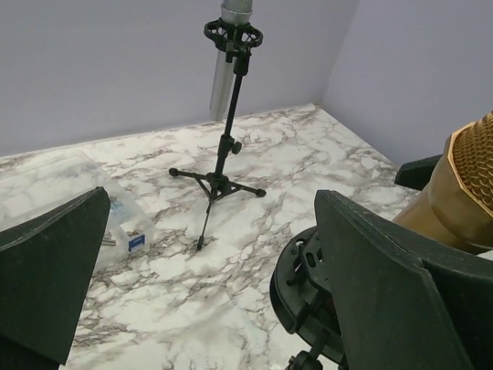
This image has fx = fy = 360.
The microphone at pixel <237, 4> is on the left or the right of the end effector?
right
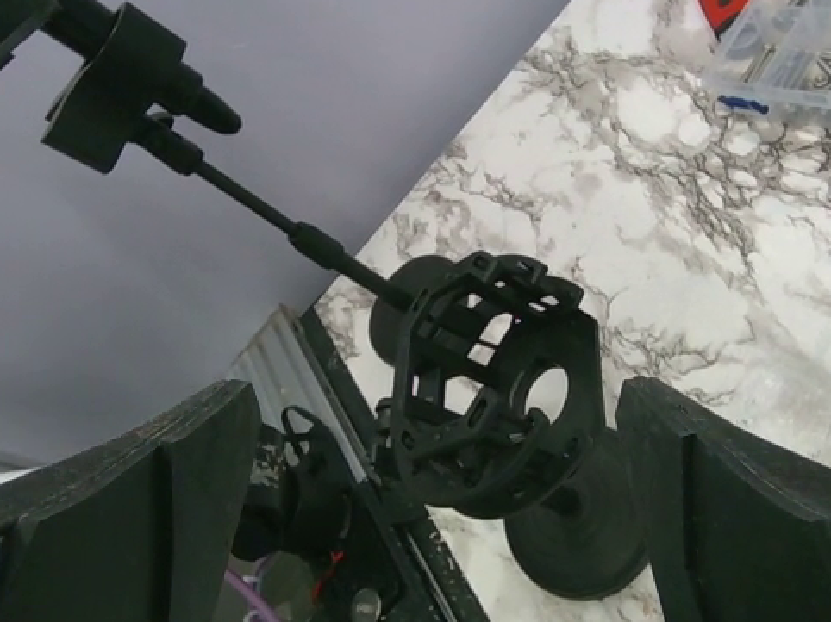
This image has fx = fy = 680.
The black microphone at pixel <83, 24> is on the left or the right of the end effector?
left
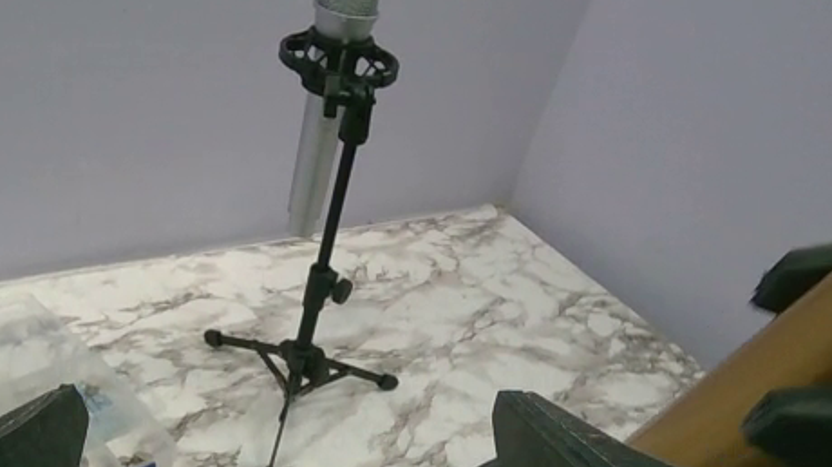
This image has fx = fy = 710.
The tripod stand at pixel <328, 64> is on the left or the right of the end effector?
right
